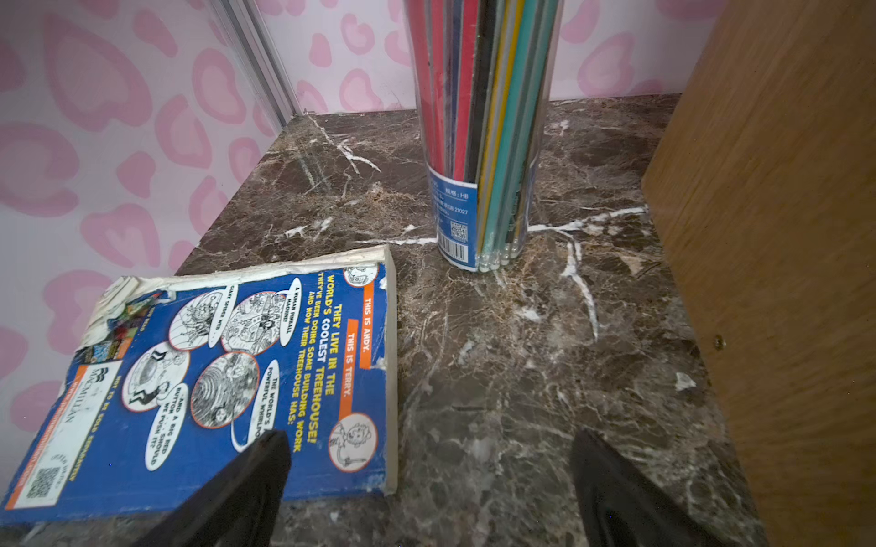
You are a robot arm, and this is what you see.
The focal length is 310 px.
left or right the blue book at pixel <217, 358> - Left.
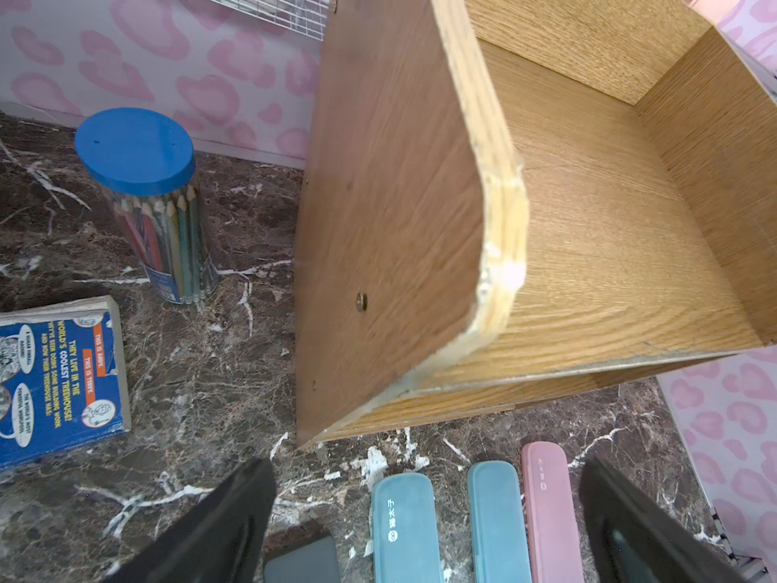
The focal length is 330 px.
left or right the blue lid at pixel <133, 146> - Left.
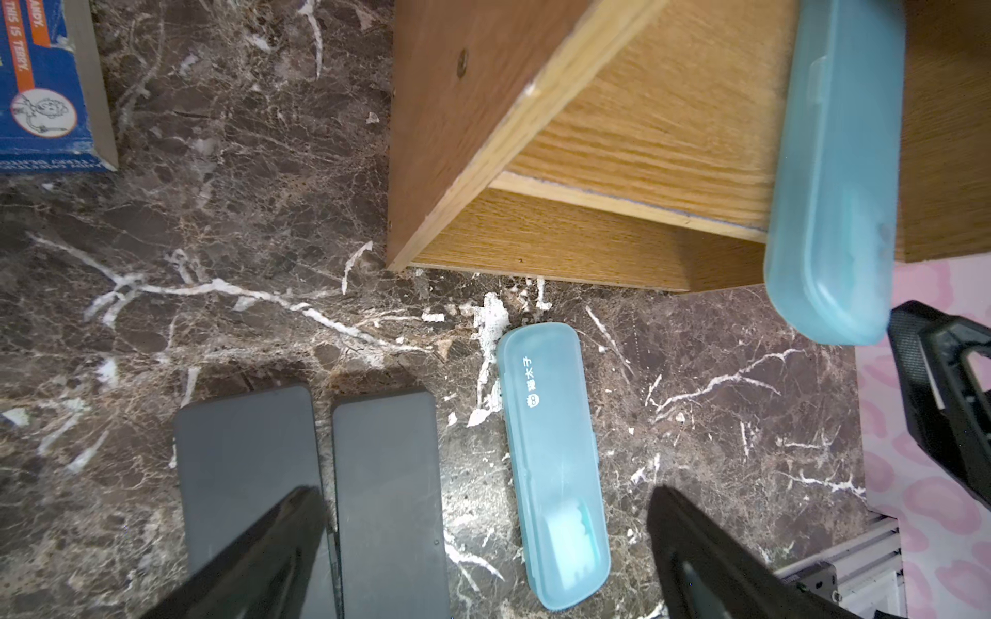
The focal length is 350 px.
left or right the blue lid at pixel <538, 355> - Right.
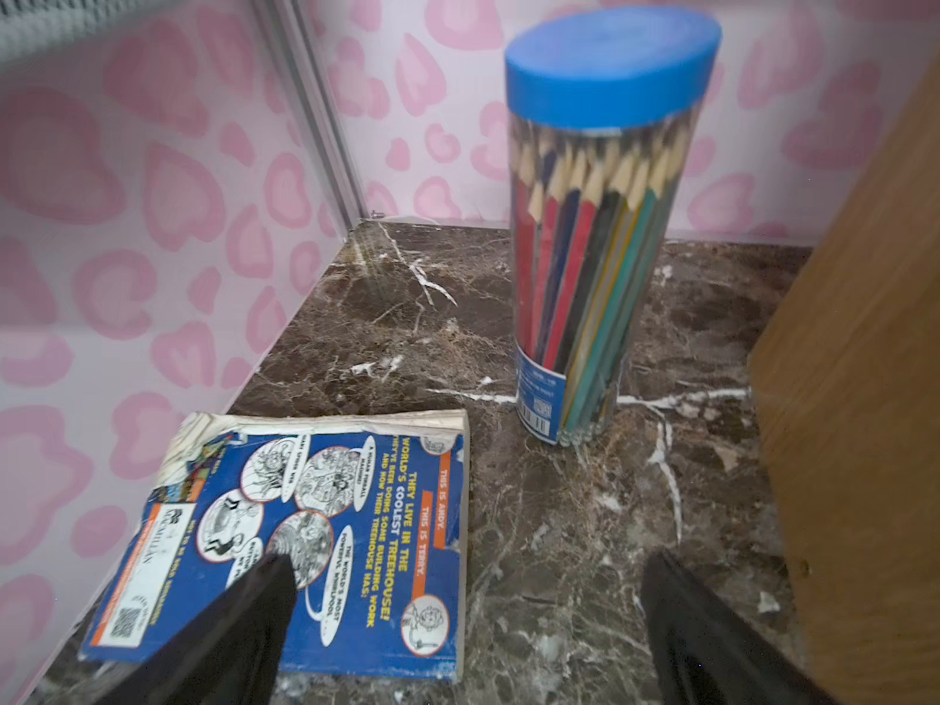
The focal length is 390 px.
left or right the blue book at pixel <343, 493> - Left.
